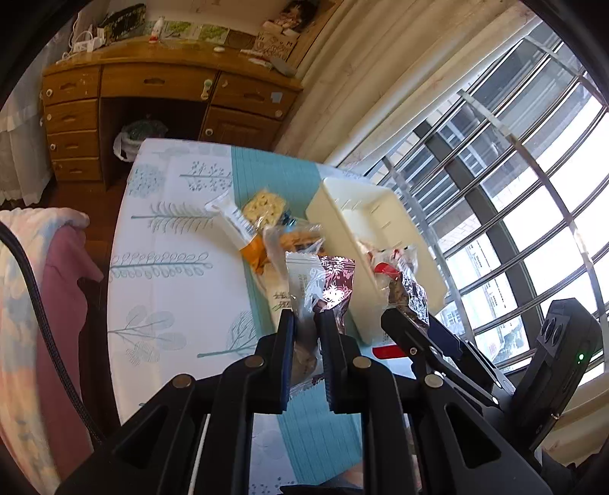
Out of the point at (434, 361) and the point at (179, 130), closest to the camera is the point at (434, 361).
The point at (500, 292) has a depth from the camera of 44.1 centimetres.
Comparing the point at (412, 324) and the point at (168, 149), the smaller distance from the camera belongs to the point at (412, 324).
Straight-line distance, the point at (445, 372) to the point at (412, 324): 4.5 centimetres.
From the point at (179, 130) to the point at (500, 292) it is 157.9 centimetres.
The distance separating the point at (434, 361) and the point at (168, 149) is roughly 53.9 centimetres.
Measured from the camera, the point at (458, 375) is 10.5 centimetres away.
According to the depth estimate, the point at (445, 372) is 10.8 centimetres from the camera.
